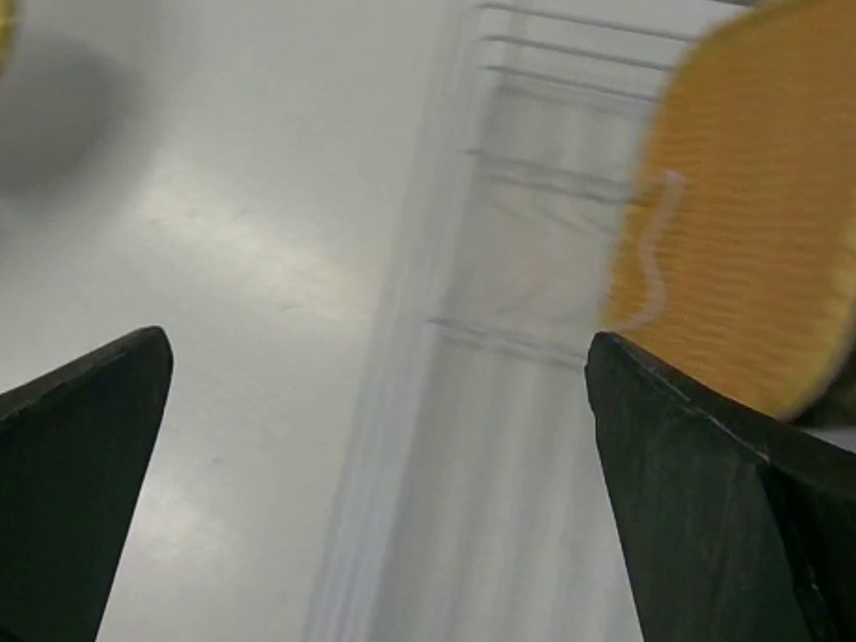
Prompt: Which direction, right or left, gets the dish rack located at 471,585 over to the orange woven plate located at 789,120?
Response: Right.

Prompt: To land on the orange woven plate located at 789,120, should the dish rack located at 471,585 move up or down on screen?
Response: Up.

